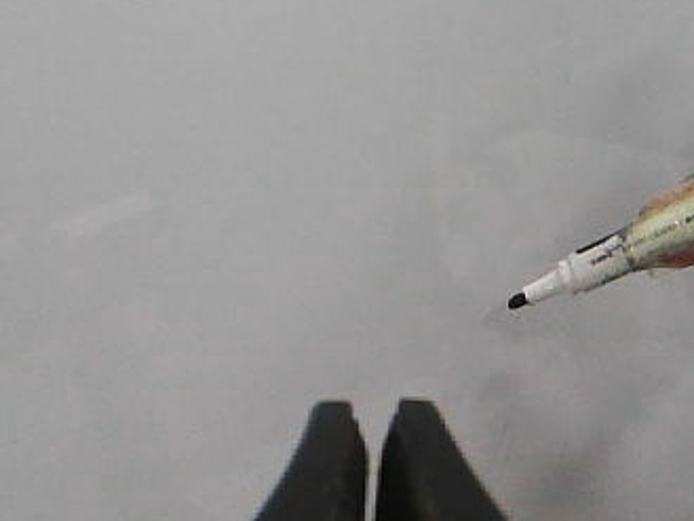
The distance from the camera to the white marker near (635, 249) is thirty-four centimetres.
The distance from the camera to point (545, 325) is forty centimetres.
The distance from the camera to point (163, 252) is twenty-nine centimetres.
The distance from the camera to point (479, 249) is thirty-seven centimetres.
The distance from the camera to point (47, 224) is twenty-seven centimetres.
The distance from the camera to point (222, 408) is thirty-one centimetres.
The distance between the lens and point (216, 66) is twenty-nine centimetres.
